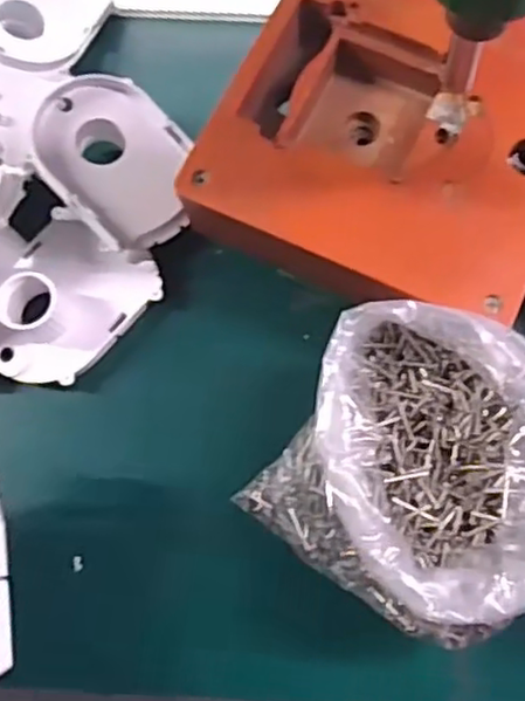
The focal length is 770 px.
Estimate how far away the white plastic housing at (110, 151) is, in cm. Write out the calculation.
Endpoints: (50, 93), (183, 226)
Actual span ≈ 9.4 cm
Span in the image = √((183 − 50)² + (226 − 93)²) = 188 px
Distance from the camera = focal length × actual span ÷ span in the image = 770 × 9.4 ÷ 188 = 38.5 cm
